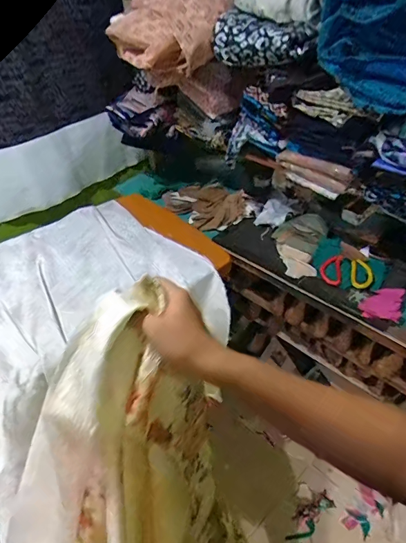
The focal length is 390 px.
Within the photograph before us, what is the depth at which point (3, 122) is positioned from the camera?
118.4cm

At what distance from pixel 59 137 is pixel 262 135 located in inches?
27.65

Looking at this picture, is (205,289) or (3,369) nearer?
(3,369)

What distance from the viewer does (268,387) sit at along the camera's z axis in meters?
0.356

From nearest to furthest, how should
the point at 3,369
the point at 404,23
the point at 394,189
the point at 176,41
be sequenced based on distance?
the point at 404,23 → the point at 3,369 → the point at 394,189 → the point at 176,41

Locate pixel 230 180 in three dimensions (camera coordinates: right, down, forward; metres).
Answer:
(0.102, -0.331, 1.422)

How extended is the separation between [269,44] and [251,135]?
0.266 meters

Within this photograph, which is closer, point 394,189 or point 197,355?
point 197,355

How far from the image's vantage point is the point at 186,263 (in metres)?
0.950

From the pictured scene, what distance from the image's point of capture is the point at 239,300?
1514mm

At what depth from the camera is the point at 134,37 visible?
961 mm

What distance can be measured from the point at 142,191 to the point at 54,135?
1.260ft

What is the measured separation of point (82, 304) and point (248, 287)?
64.0cm

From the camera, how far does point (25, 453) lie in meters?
0.718

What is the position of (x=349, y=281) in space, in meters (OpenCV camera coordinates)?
(0.378, 0.025, 1.014)

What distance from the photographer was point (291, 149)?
1004mm

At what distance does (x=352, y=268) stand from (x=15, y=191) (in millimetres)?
1089

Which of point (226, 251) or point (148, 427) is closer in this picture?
point (148, 427)

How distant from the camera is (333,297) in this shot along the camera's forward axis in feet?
3.247

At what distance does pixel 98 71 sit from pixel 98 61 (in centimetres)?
3.1

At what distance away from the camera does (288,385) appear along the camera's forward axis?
1.169 feet

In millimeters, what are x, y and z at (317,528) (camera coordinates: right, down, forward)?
(331, 743, 1149)

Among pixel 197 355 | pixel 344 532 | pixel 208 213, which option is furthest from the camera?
pixel 208 213
